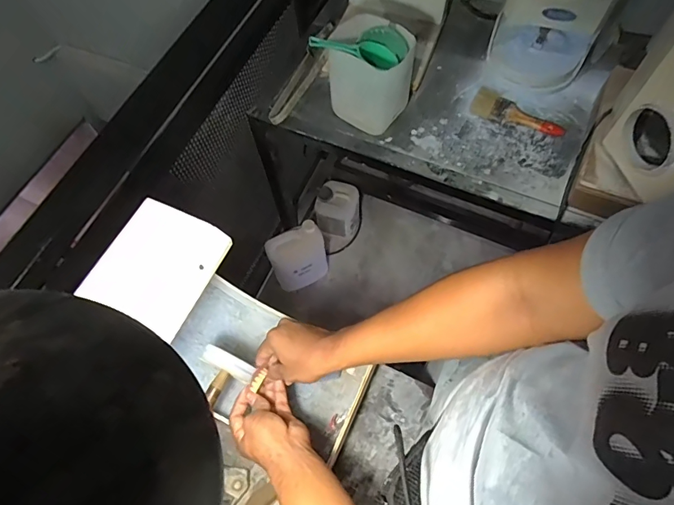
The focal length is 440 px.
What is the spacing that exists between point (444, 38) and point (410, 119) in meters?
0.274

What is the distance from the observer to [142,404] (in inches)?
6.45

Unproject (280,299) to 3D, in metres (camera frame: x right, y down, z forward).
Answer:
(-0.203, 0.168, 1.558)

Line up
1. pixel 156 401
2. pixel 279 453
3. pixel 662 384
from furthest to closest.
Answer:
pixel 279 453
pixel 662 384
pixel 156 401

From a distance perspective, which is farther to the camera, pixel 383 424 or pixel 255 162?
pixel 255 162

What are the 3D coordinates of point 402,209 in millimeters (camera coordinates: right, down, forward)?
(237, -154, 1586)

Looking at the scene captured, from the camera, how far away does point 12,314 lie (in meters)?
0.167

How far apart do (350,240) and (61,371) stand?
144.8 cm

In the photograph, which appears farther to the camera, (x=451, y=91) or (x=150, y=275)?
(x=451, y=91)

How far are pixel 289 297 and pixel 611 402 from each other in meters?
1.344

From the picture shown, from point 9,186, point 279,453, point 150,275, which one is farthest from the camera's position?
point 9,186

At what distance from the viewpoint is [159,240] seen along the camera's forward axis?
47.1cm

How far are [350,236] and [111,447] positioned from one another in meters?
1.435

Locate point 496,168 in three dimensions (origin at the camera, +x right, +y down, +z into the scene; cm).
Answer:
(32.4, -17.2, 89.0)

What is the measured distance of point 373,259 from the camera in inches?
64.66

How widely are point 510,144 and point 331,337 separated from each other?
611 mm

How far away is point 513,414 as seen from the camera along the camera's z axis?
1.131 ft

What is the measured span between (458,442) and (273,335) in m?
0.278

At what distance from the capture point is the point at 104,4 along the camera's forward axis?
1.433 m

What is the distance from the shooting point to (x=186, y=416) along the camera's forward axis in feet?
0.597

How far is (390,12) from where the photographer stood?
3.416 ft

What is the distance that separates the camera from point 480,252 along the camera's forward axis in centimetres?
156.3

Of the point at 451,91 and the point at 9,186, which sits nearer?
the point at 451,91
